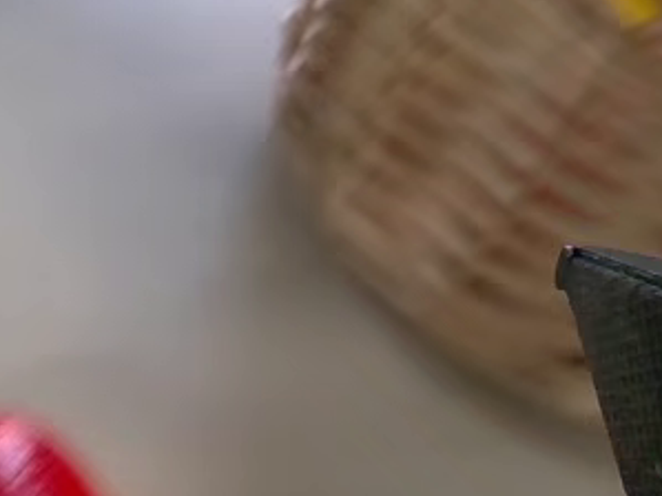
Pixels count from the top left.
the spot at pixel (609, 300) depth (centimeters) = 9.8
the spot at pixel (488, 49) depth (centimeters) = 18.2
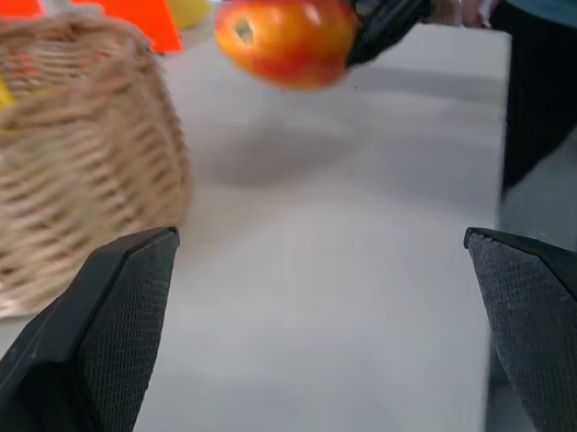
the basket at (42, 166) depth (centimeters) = 18.2
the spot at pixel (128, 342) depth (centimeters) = 7.3
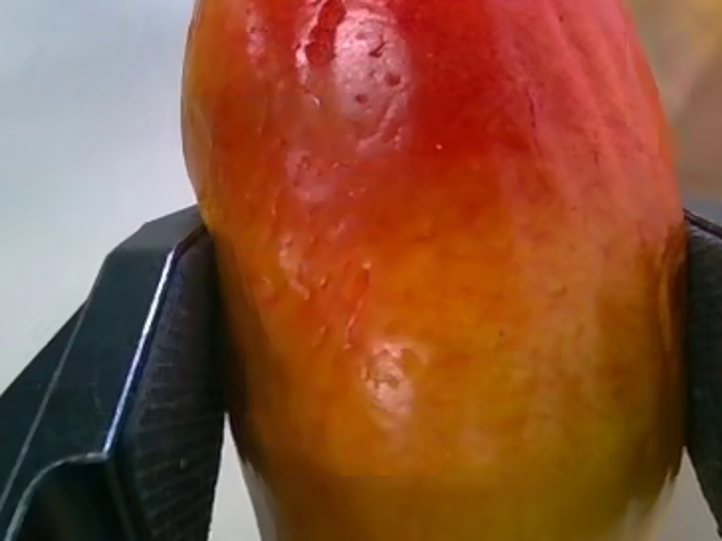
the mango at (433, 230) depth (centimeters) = 6.8
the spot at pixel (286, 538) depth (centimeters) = 7.9
